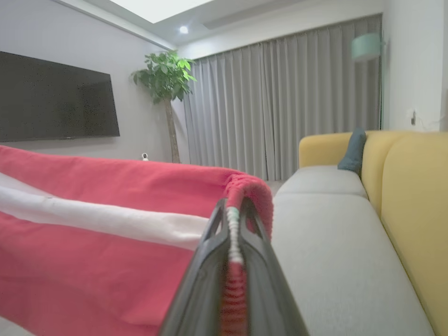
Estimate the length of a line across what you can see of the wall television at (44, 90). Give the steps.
Real size: about 71.8 cm
Opposite edges: (43, 60), (46, 139)
Apparent size = sqrt((46 - 43)^2 + (139 - 60)^2) = 79 px
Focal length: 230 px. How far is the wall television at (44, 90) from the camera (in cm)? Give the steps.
Distance = focal length * real size / apparent size = 230 * 71.8 / 79 = 209.0 cm
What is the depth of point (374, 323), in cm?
42.4
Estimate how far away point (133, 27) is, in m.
2.945
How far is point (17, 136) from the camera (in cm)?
182.9
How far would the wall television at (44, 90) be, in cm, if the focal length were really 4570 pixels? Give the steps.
Distance = focal length * real size / apparent size = 4570 * 71.8 / 79 = 4153.5 cm
